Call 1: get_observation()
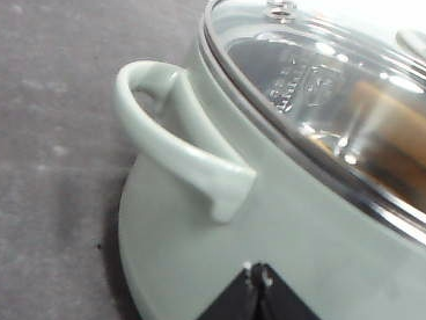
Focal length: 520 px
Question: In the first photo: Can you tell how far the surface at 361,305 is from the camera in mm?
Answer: ~169 millimetres

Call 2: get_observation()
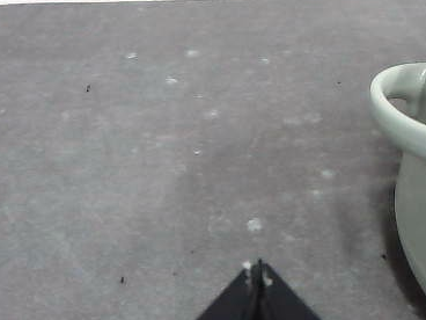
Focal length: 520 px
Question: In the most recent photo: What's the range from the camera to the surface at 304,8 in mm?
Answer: ~677 millimetres

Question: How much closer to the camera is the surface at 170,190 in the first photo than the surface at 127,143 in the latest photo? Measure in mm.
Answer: 196 millimetres

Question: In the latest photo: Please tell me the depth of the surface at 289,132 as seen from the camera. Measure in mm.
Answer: ~417 millimetres

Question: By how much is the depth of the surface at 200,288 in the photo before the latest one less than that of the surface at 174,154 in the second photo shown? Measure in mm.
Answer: 189 millimetres

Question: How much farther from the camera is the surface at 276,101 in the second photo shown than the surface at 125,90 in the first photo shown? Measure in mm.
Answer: 274 millimetres

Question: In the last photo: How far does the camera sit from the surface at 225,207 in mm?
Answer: ~340 millimetres

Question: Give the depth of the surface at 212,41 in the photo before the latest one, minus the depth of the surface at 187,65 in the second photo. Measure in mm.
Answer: -321 millimetres

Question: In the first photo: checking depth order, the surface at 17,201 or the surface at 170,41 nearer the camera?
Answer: The surface at 17,201

